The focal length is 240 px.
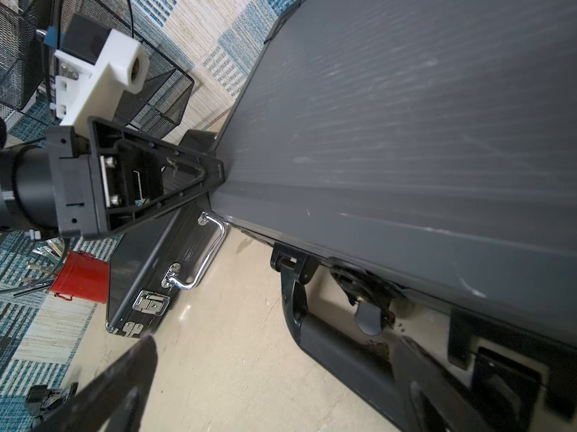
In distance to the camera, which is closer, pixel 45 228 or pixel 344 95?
pixel 344 95

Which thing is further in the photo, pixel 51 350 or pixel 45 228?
pixel 51 350

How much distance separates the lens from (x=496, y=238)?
0.06 m

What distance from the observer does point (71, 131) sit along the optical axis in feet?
0.49

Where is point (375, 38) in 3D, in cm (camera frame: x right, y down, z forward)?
(4.8, -9.1, 13.6)

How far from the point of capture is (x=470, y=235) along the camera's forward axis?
0.07m

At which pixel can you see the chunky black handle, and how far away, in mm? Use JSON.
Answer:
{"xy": [339, 347], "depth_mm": 156}

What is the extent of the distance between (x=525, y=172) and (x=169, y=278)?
0.36 metres

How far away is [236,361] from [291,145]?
19.9cm

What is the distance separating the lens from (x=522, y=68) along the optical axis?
0.08 m

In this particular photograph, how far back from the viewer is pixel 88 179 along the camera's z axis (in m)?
0.15

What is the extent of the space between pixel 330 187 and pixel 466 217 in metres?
0.05

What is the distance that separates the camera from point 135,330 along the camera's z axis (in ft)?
1.08

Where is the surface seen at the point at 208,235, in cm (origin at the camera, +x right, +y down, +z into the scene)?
(-11.9, 2.6, 35.3)

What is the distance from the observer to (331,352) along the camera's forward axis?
158 mm

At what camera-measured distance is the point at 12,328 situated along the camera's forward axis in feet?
1.85
